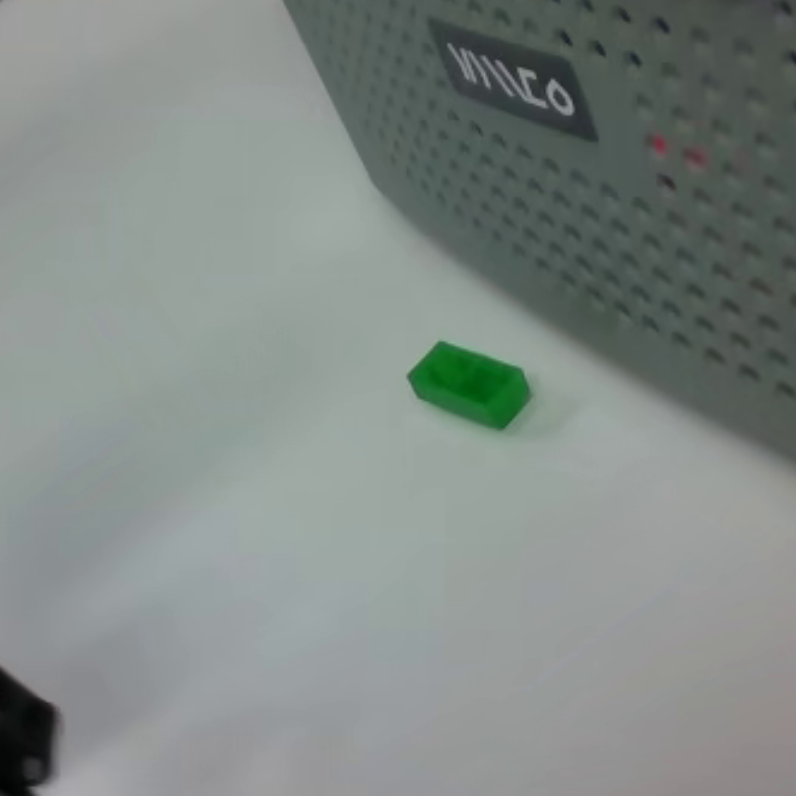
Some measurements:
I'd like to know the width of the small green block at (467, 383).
1.9 centimetres
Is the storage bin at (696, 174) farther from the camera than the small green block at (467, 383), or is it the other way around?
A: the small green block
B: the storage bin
A
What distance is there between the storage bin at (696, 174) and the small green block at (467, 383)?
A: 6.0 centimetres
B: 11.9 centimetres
B
